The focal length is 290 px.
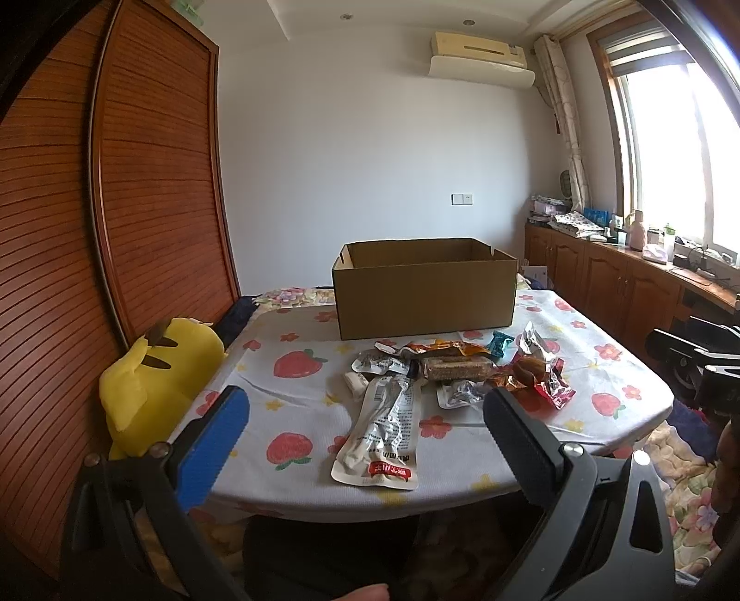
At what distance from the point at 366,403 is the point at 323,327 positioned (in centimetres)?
24.6

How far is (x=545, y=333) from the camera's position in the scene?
16.70 inches

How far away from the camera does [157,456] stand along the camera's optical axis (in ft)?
0.188

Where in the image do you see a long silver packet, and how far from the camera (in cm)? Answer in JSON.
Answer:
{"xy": [384, 435], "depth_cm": 25.7}

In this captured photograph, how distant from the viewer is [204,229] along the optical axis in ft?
3.195

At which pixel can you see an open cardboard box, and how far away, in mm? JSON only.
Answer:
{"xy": [426, 296], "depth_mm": 439}

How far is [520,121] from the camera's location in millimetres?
1732

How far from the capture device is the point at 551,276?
5.893 ft

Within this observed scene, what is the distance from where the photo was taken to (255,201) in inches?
78.69

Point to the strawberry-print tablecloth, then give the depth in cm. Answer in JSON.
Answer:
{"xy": [296, 370], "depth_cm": 39.5}

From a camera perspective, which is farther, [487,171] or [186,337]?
[487,171]

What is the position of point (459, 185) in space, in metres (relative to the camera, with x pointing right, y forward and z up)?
(0.714, 1.976, 0.931)

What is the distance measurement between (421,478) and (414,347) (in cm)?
19.9

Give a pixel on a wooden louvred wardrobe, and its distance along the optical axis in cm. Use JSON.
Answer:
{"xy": [139, 185], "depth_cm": 57.0}

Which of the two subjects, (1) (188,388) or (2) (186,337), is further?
(2) (186,337)

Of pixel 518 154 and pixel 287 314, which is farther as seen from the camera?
pixel 518 154

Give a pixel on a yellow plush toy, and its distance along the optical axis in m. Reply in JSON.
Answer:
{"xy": [157, 379], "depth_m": 0.483}

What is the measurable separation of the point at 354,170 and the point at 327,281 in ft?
2.940

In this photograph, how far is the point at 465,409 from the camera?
292mm

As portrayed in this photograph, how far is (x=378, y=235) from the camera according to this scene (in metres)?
2.132

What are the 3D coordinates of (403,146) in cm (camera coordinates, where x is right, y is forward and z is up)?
(26.5, 186.5, 118.7)

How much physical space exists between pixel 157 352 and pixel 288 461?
1.667 feet
